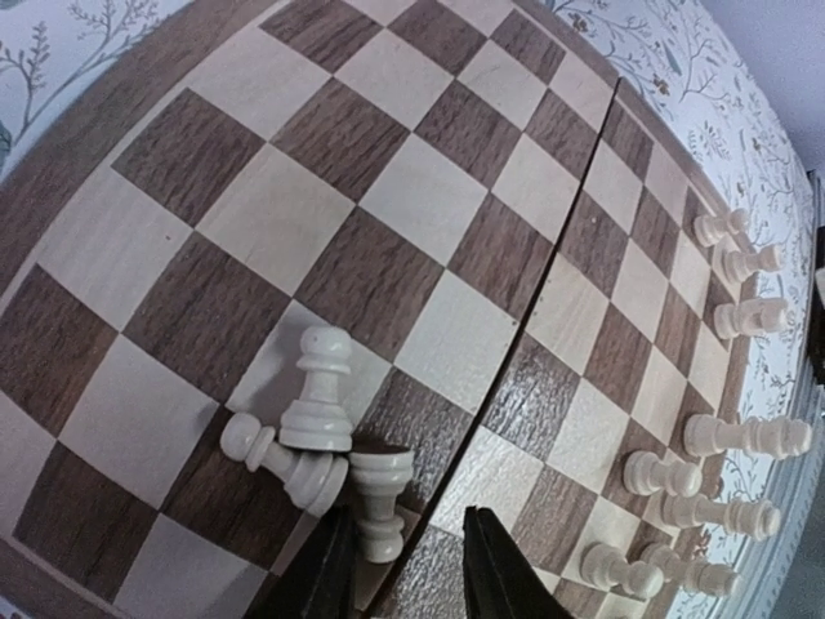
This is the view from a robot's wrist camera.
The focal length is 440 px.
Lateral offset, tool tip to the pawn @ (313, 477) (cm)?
left by 2 centimeters
